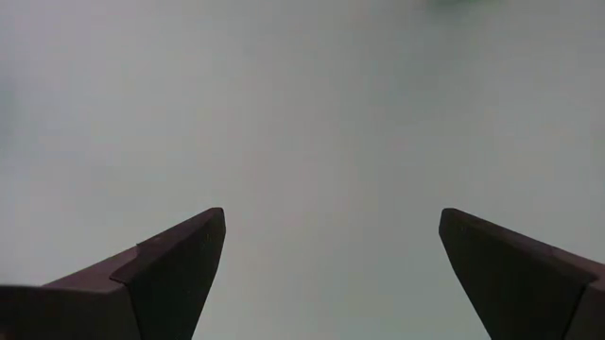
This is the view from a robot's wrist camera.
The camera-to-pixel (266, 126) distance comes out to 247 mm.
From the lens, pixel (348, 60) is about 252 mm away.
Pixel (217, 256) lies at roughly 101 mm from the camera.
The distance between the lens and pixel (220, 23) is 280 mm.
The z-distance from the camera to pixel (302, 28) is 266 mm.
